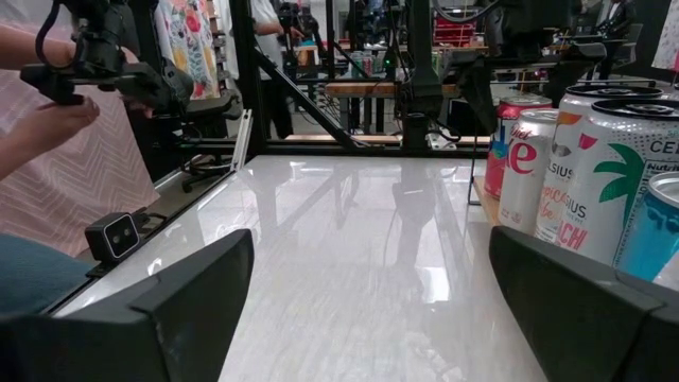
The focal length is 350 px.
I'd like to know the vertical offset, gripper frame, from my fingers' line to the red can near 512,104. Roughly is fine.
Up: 1 cm.
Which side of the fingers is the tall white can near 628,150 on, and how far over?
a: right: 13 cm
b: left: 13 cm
a
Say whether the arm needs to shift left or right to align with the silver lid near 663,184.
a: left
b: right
b
